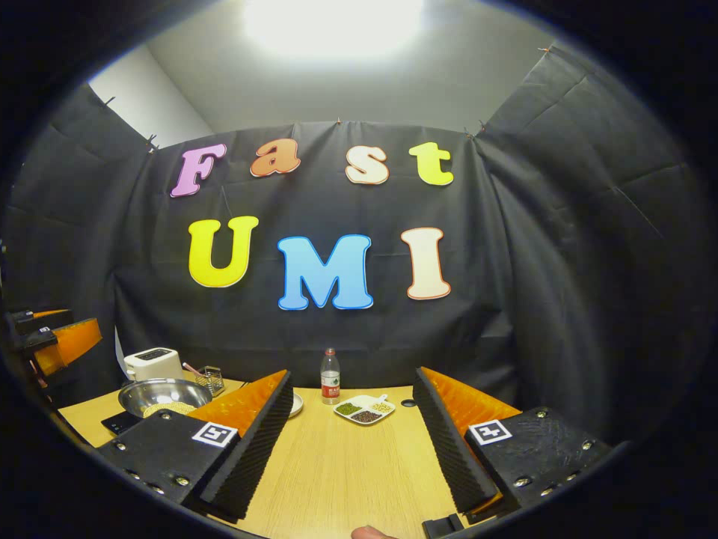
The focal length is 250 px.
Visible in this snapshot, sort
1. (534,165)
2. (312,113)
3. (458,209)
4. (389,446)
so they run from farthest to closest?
1. (312,113)
2. (458,209)
3. (534,165)
4. (389,446)

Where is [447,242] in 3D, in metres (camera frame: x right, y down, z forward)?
(0.350, -0.123, 0.895)

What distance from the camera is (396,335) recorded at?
2.721 ft

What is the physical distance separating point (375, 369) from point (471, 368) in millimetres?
385

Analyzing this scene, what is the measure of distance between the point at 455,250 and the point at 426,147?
0.60 meters

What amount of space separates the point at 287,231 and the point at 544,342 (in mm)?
1044

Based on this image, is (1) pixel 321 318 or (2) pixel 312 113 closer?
(1) pixel 321 318

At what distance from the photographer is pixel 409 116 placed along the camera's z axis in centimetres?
202.0

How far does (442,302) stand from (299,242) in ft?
1.96

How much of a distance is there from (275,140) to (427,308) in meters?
1.15

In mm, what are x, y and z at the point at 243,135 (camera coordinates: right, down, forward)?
(-624, -846, 1007)

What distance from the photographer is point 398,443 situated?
0.43 meters

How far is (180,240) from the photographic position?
0.86 meters

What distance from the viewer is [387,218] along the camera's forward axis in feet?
3.02

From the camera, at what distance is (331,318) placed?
84.4 cm

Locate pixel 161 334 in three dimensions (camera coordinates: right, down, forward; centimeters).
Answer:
(-86.6, 31.8, 74.9)

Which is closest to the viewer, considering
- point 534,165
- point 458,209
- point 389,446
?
point 389,446

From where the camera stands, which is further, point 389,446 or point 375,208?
point 375,208

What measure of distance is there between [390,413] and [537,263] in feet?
2.40

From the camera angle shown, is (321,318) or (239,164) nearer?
(321,318)

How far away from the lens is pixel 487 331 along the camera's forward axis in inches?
30.79

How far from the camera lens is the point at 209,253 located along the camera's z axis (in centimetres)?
85.6

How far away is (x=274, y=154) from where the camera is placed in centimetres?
99.0
